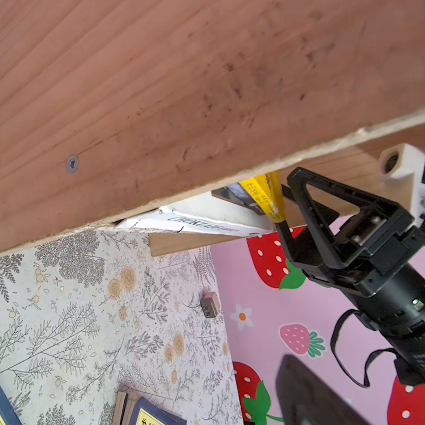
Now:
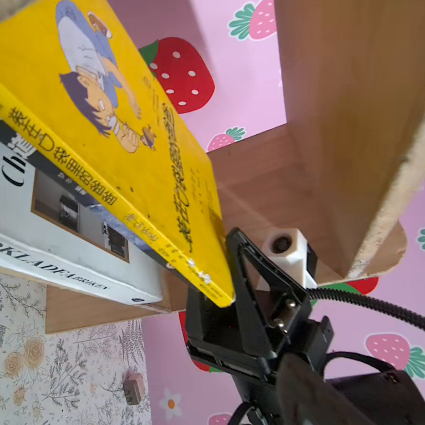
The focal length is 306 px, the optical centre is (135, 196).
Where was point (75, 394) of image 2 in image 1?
[164, 310]
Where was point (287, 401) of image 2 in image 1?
on the gripper
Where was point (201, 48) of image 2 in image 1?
out of view
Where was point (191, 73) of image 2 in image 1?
out of view
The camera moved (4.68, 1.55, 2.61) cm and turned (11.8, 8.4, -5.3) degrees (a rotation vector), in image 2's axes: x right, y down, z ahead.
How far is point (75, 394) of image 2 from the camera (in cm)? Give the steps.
Match in image 1: (164, 310)
Lens distortion: small, but non-square pixels can throw off triangulation
Depth by eye: about 50.7 cm
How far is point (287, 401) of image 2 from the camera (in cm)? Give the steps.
Match in image 1: it moves with the camera, so can't triangulate
Depth by eye: about 8.8 cm
